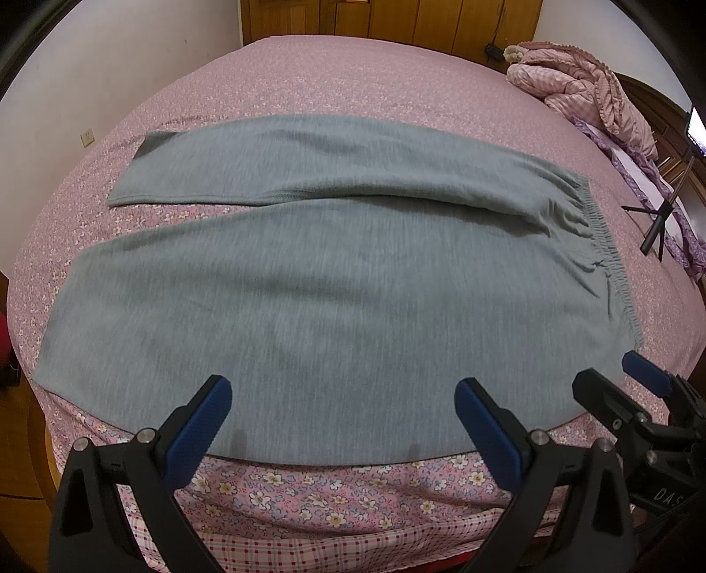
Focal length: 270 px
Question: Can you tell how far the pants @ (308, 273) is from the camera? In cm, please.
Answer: Roughly 16.1 cm

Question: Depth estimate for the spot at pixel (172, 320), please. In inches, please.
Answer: Roughly 5.4 in

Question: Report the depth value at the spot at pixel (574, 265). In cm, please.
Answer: Roughly 18.7 cm

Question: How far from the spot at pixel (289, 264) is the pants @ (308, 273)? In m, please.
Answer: Roughly 0.014 m

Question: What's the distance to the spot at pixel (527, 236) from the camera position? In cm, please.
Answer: Roughly 19.1 cm

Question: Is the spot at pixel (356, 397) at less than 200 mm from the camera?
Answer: Yes

